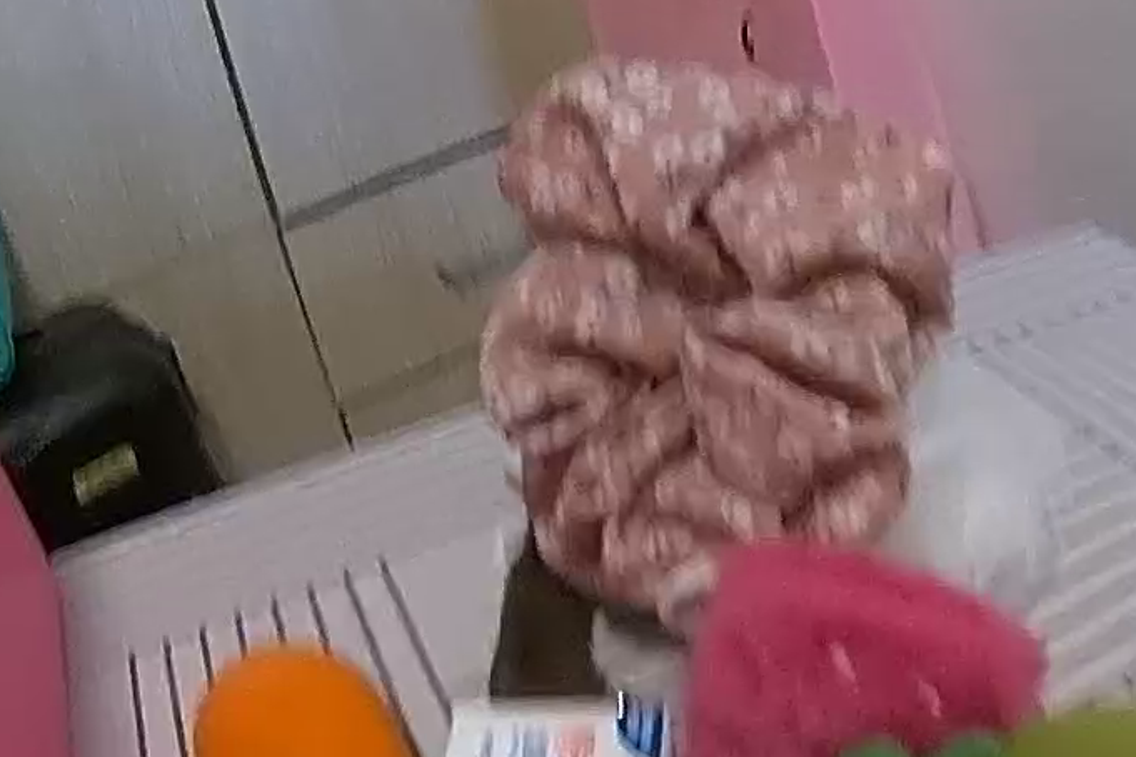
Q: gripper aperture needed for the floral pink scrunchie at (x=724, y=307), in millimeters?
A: 85
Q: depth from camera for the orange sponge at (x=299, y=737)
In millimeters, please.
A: 221
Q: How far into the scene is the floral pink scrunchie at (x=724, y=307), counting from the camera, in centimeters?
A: 23.3
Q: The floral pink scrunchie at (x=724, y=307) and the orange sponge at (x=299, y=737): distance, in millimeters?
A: 113
